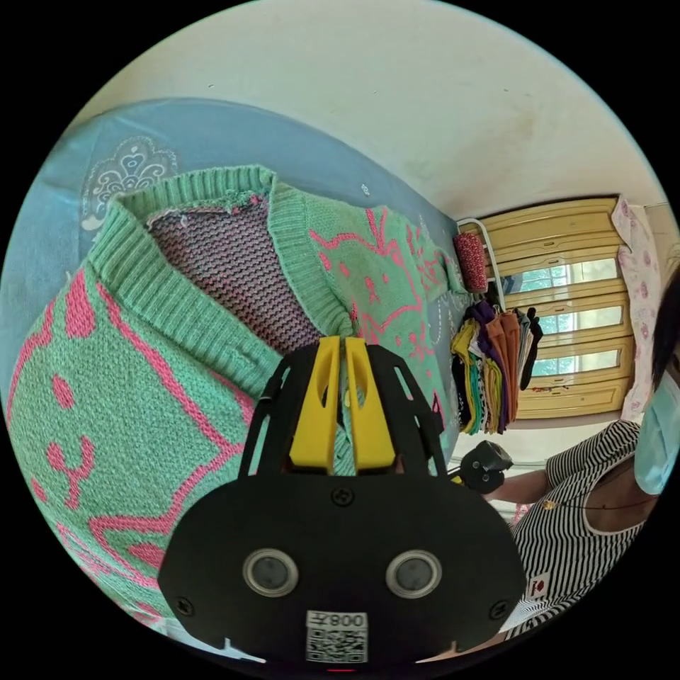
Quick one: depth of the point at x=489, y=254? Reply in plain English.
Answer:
108.4 cm or so.
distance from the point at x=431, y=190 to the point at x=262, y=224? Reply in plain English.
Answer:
Approximately 81.6 cm.
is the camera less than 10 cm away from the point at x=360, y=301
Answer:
Nope
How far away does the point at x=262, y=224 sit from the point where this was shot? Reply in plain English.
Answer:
Estimated at 15.8 cm.
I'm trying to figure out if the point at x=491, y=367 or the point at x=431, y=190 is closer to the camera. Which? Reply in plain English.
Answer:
The nearer one is the point at x=491, y=367.
